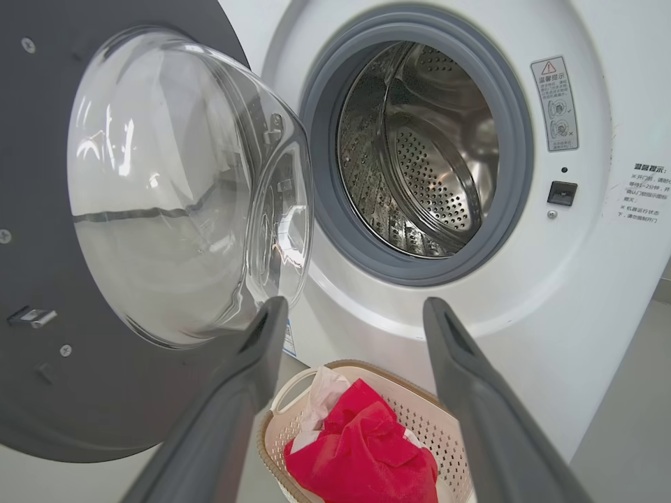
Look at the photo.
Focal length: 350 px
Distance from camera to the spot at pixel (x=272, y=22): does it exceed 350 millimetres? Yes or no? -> Yes
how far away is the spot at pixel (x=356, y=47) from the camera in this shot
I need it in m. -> 0.419 metres
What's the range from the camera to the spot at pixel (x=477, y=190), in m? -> 0.745 metres
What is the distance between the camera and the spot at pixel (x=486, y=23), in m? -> 0.323 metres
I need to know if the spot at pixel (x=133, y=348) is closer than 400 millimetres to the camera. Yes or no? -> Yes
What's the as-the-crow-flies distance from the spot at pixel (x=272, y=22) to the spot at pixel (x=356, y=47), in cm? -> 13.5 centimetres
